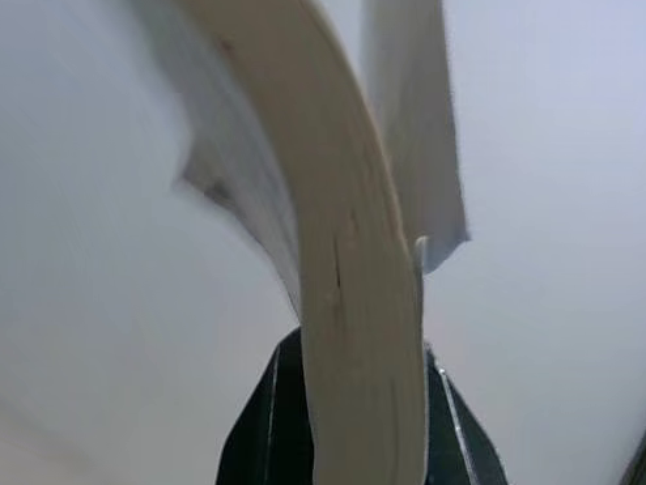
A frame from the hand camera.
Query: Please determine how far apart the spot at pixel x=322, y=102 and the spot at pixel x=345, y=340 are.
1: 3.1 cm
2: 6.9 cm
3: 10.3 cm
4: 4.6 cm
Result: 1: 3.1 cm
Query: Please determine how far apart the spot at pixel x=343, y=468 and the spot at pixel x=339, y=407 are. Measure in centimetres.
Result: 0.8 cm
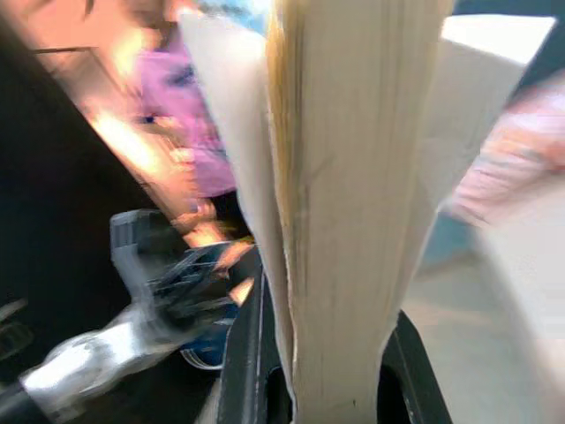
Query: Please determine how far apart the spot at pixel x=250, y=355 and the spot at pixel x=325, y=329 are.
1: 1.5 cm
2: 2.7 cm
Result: 1: 1.5 cm
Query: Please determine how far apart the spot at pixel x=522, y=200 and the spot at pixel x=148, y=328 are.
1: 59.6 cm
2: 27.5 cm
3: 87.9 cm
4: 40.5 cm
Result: 3: 87.9 cm
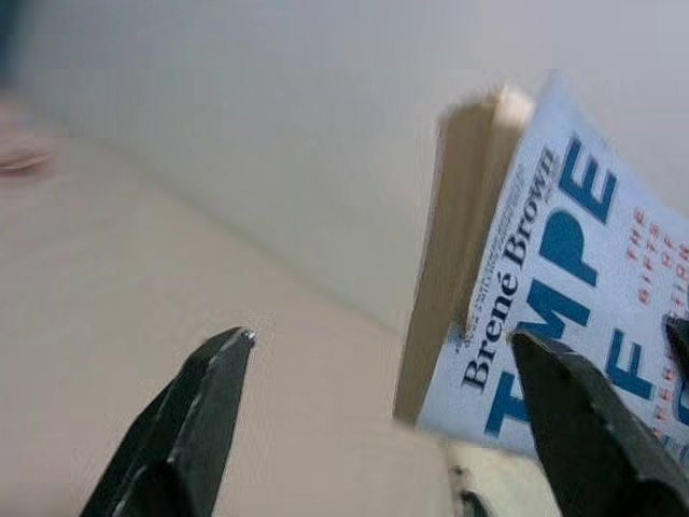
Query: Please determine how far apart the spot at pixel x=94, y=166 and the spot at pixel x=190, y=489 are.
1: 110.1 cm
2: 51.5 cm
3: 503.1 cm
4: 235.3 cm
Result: 1: 110.1 cm
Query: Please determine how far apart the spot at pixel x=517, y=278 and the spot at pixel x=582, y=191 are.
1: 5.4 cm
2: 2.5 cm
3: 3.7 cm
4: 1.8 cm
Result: 1: 5.4 cm
